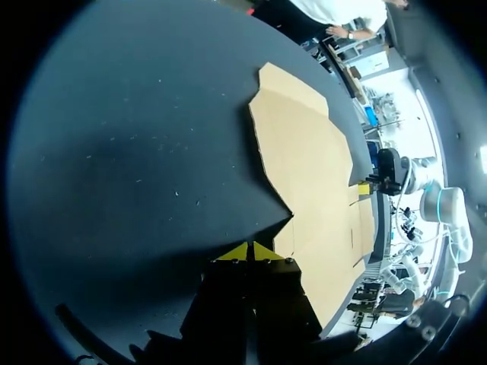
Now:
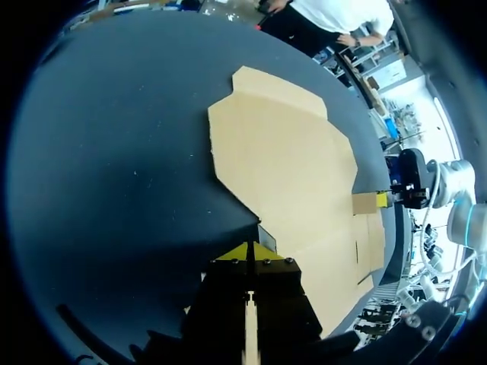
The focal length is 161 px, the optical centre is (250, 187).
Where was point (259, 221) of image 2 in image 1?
[292, 216]
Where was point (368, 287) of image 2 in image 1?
[360, 271]
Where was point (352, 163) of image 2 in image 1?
[348, 160]
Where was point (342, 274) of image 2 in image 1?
[342, 258]
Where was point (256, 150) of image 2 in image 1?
[285, 151]
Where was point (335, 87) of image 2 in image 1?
[330, 83]
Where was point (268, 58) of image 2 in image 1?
[278, 53]
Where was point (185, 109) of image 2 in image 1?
[220, 105]
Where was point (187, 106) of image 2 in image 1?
[221, 100]
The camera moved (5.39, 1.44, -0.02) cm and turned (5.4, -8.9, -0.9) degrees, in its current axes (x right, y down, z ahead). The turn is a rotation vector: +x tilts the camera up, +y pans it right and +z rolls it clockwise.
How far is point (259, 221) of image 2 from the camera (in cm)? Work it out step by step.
Match in image 1: (292, 216)
Lens distortion: small
Corrected for the turn = (292, 216) rotated by (-5.4, 8.9, 0.9) degrees = (321, 235)
Parallax in x = 321 - 259 = 62 px
Pixels from centre = 321 - 250 = 71 px
Depth = (focal length * move right - pixels from centre * move ahead) / parallax = (161 * 5.39 - 71 * (-0.02)) / 62 = (867.79 - (-1.42)) / 62 = 869.21 / 62 = 14.0 cm
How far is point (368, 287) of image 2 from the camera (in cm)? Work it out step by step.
Match in image 1: (360, 271)
Lens distortion: too large to triangulate
Depth: about 22.1 cm
